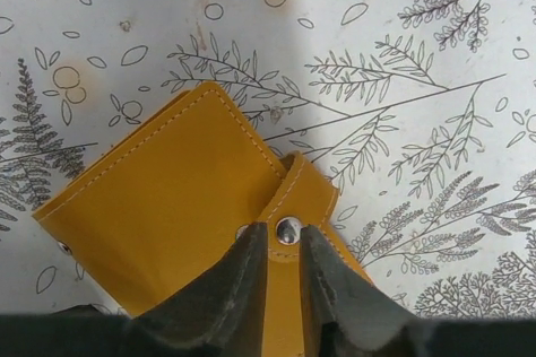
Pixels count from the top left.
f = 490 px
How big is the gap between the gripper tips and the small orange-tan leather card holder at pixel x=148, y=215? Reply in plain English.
Close to 48 millimetres.
